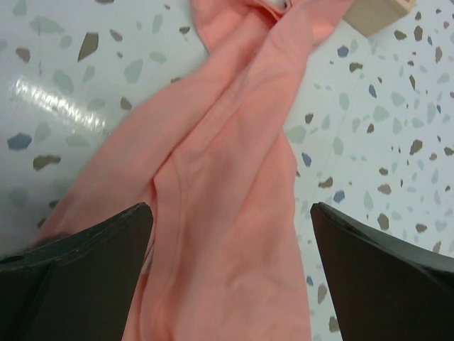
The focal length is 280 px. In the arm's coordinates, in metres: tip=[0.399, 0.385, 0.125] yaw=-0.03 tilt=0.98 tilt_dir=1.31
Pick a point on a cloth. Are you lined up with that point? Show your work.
Cloth: pixel (202, 153)
Spot straight below the gripper: (196, 203)
Error right in the picture ≈ 0.005 m
Error up in the picture ≈ 0.042 m
Picture right, in the arm's axes = (cos(yaw), sin(yaw)) = (cos(-0.03), sin(-0.03)) = (1.000, -0.030)
Picture up, in the arm's axes = (-sin(yaw), cos(yaw)) = (0.030, 1.000)
Move = error right × picture right + error up × picture up = 0.005 × (1.000, -0.030) + 0.042 × (0.030, 1.000) = (0.006, 0.042) m
Target = tip + move = (0.399, 0.385) + (0.006, 0.042) = (0.405, 0.427) m
Length of the move = √(0.006² + 0.042²) = 0.042 m
Lined up (within 0.02 m)? 0.042 ≥ 0.02, so no
